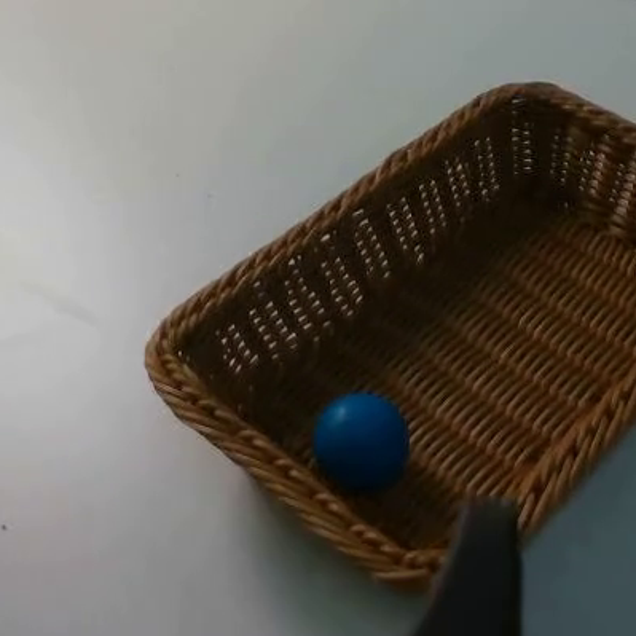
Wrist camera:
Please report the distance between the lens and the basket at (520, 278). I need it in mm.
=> About 554 millimetres from the camera.
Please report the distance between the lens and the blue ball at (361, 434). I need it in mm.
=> About 433 millimetres from the camera.
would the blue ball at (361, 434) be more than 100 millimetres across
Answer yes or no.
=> no
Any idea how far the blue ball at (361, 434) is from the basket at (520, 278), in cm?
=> 16 centimetres
